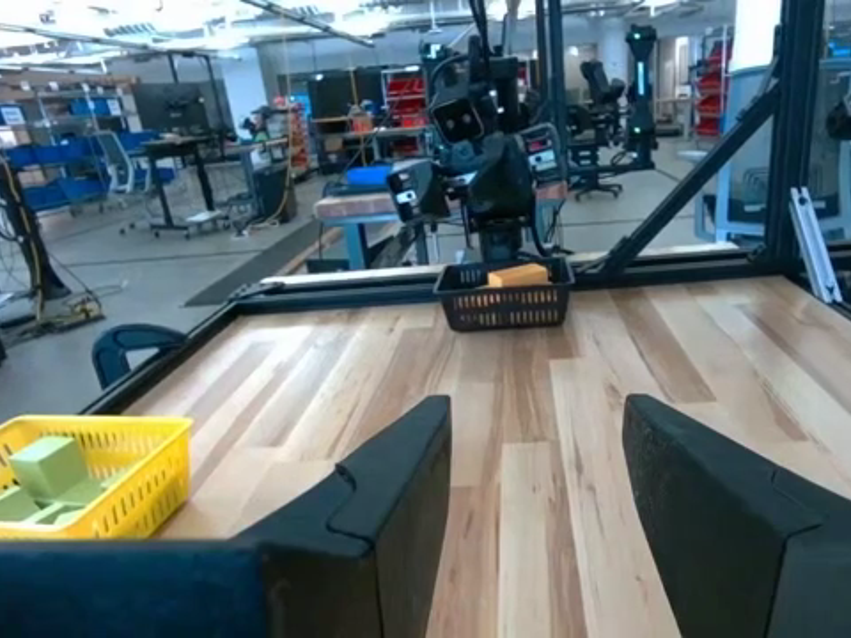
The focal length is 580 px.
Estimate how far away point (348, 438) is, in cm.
47.7
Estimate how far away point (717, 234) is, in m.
2.35
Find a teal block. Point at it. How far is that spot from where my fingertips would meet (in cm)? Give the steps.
Where the fingertips would meet: pixel (546, 424), depth ≈ 11.0 cm
Teal block: pixel (50, 468), depth ≈ 38.8 cm
Ahead = object depth − fingertip depth = 38.8 − 11.0 = 27.8 cm
Right of the fingertips ≈ -31.3 cm
Down from the fingertips ≈ 8.0 cm
Distance = √(ahead² + right² + down²) = √(27.8² + (-31.3)² + 8.0²) = 42.6 cm
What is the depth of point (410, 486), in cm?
7.0
